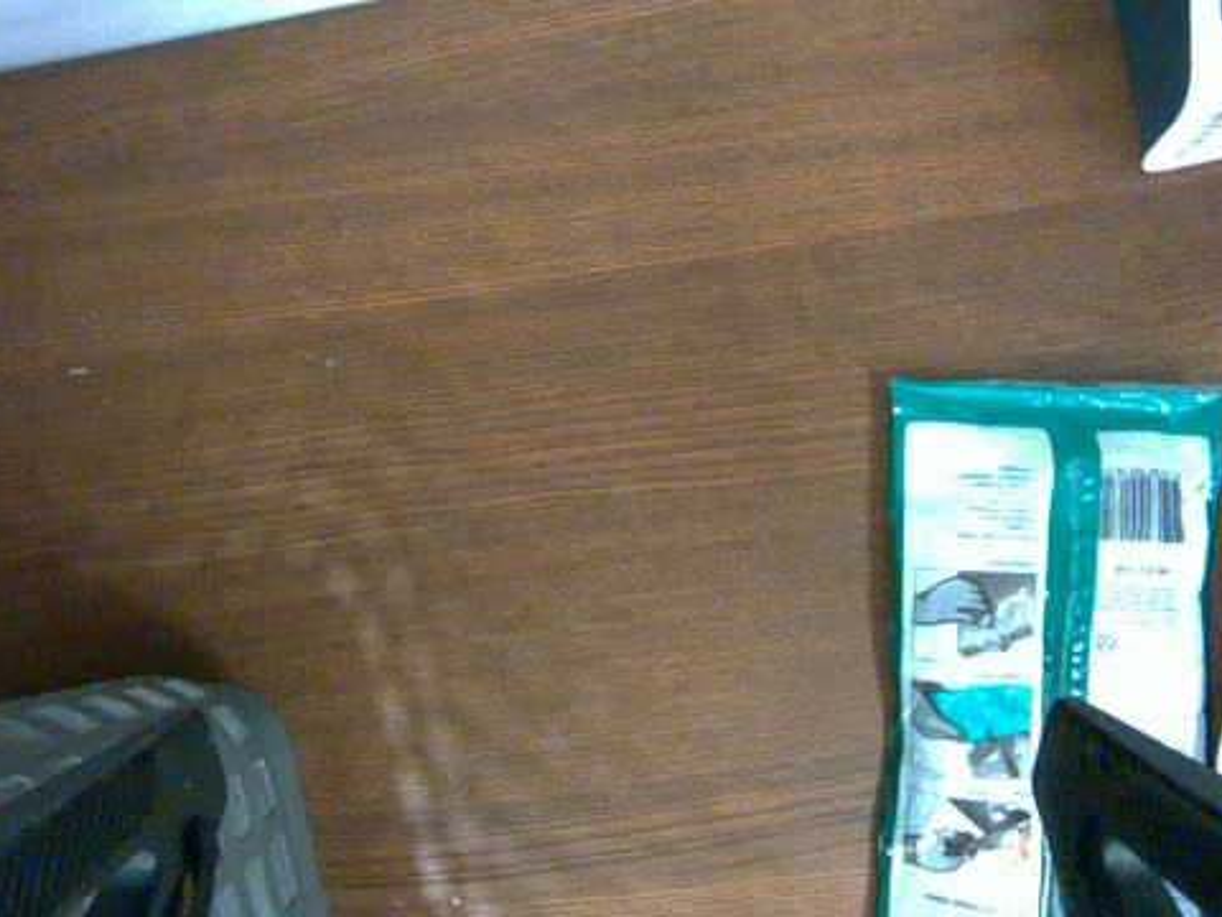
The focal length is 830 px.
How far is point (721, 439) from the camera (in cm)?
37.5
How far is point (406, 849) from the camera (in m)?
0.377
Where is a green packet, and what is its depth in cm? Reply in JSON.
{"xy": [1057, 480], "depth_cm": 34.6}
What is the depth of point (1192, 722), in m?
0.342
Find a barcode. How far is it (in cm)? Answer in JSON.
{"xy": [1144, 500], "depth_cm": 34.4}
